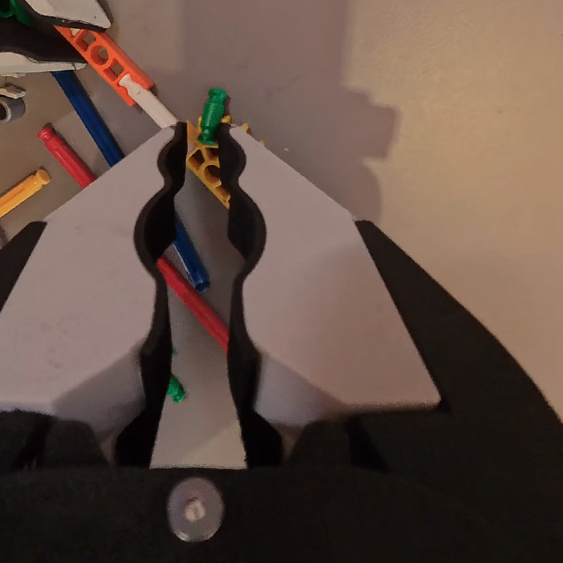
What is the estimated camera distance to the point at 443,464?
67 millimetres

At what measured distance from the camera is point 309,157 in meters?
0.15

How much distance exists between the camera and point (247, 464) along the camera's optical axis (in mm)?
231

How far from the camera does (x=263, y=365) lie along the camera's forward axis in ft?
0.24

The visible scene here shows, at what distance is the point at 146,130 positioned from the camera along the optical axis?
0.16 metres

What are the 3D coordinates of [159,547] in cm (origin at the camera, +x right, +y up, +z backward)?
(-1.3, -2.5, -5.2)

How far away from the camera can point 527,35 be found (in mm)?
129

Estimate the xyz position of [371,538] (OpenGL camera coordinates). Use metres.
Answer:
(0.008, -0.024, -0.056)

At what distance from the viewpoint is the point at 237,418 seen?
0.22 m

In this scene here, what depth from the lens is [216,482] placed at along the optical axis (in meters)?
0.06

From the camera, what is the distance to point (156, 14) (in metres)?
0.14

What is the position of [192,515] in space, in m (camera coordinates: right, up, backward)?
(-0.010, -0.024, -0.058)
